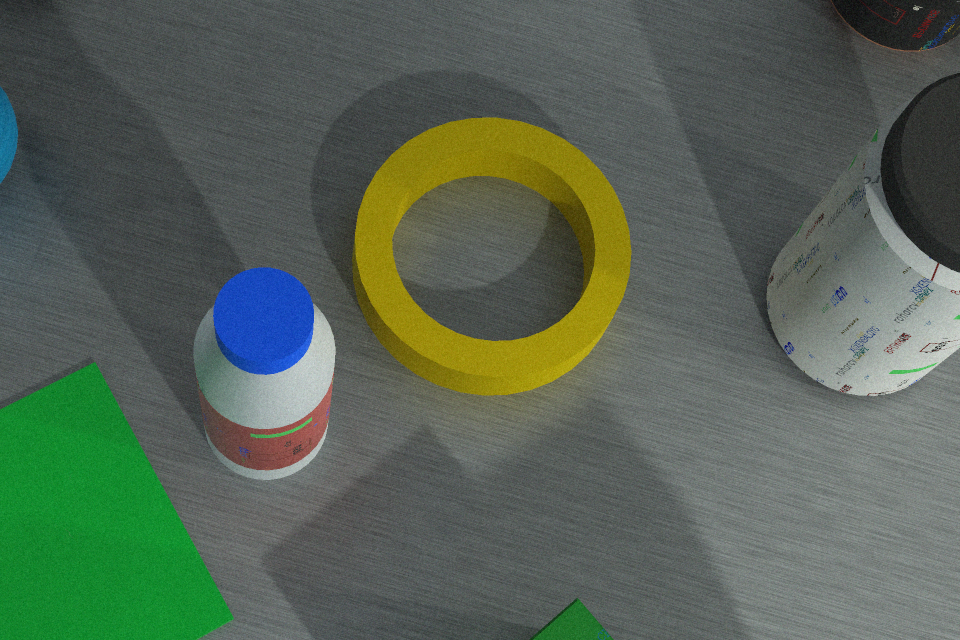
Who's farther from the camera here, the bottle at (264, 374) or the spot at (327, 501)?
The spot at (327, 501)

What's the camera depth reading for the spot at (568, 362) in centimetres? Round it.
61 centimetres

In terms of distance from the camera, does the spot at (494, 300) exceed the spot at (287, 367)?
Yep

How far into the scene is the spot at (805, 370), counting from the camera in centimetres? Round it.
63 centimetres

